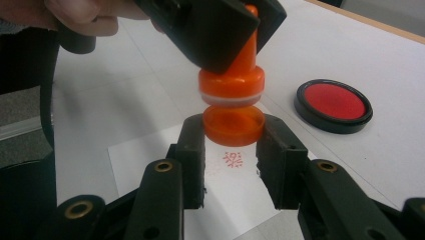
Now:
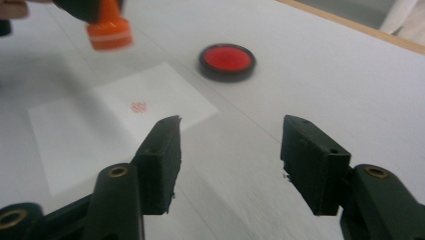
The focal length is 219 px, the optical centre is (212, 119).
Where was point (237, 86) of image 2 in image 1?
[348, 139]
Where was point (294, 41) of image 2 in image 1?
[404, 79]
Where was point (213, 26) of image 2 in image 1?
[298, 53]
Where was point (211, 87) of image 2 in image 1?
[316, 138]
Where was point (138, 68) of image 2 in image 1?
hidden
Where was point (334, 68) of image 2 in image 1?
out of view
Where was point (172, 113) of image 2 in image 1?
hidden
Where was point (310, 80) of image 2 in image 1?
out of view
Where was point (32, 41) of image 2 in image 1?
[109, 59]
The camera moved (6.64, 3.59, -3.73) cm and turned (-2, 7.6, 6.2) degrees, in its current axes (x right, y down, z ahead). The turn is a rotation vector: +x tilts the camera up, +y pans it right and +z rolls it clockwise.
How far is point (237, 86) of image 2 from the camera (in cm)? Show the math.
In image 1: (348, 139)
Lens distortion: small
Without the rotation = (348, 139) rotated by (2, -7.6, -6.2) degrees = (311, 118)
Disparity in x = 311 − 237 = 74 px
Pixels from centre = 311 − 212 = 99 px
Depth = (focal length × move right − pixels from centre × move ahead) ÷ disparity = (219 × 6.64 − 99 × (-3.73)) ÷ 74 = (1454.16 − (-369.27)) ÷ 74 = 1823.43 ÷ 74 = 24.6 cm
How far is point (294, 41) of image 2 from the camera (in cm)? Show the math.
In image 1: (404, 79)
Lens distortion: small
Without the rotation = (404, 79) rotated by (2, -7.6, -6.2) degrees = (354, 58)
Disparity in x = 354 − 294 = 60 px
Pixels from centre = 354 − 212 = 142 px
Depth = (focal length × move right − pixels from centre × move ahead) ÷ disparity = (219 × 6.64 − 142 × (-3.73)) ÷ 60 = (1454.16 − (-529.66)) ÷ 60 = 1983.82 ÷ 60 = 33.1 cm
